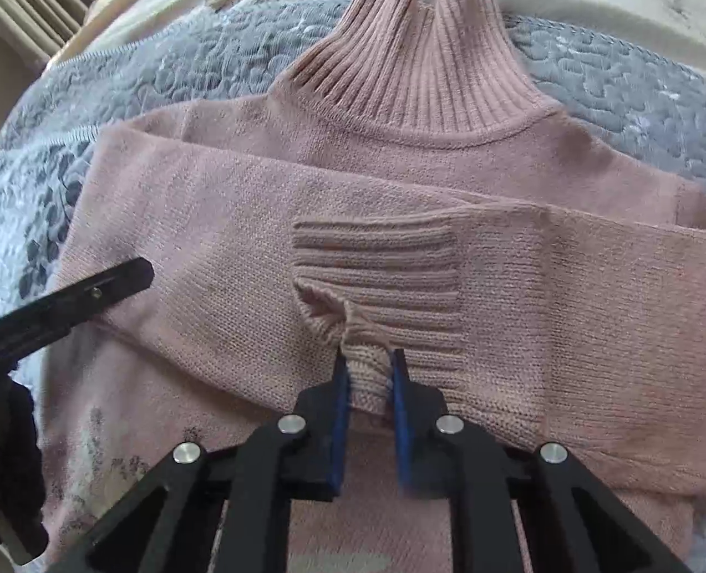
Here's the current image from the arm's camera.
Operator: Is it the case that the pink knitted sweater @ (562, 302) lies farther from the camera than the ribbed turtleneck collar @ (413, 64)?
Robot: no
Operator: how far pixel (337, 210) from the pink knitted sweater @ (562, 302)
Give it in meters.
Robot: That's roughly 0.121 m.
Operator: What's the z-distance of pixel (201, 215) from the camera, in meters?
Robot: Approximately 0.186 m.
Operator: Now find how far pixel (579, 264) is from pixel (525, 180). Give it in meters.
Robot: roughly 0.054 m
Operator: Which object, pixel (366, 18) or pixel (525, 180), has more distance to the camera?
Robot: Pixel (366, 18), by depth.
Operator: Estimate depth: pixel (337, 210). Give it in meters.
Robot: Its depth is about 0.172 m.
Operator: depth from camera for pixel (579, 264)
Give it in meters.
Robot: Around 0.143 m.
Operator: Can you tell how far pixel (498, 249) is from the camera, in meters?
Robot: The depth is 0.127 m.
